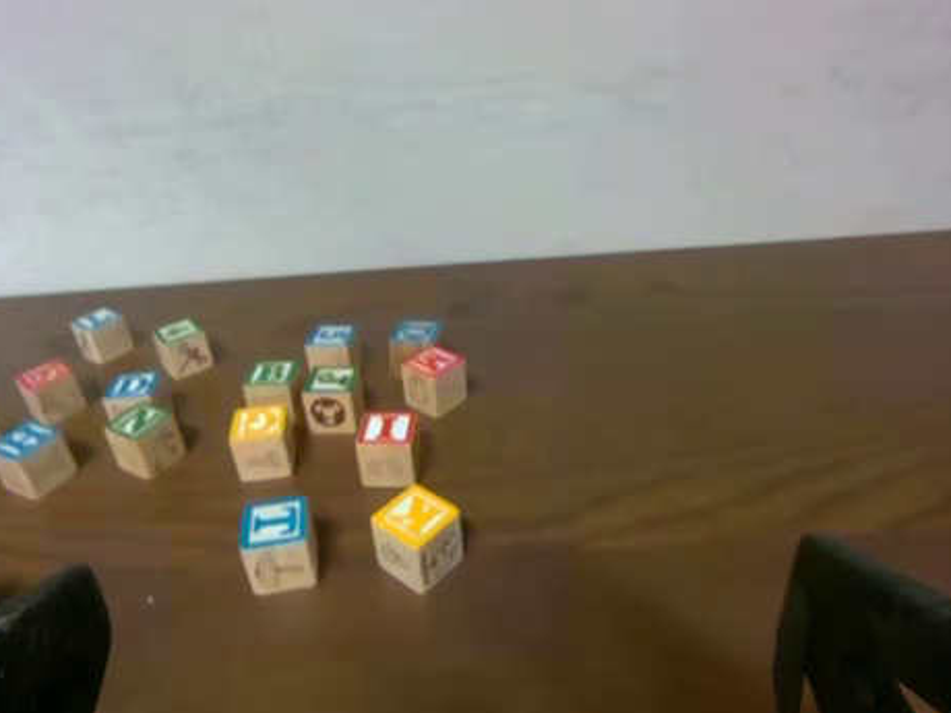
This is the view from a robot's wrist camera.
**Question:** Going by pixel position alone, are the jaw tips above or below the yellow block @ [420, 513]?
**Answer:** Below.

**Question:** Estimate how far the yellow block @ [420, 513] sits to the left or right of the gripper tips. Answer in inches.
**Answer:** 0.2 in left.

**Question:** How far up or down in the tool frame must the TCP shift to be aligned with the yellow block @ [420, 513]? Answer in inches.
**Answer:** 4.6 in down.

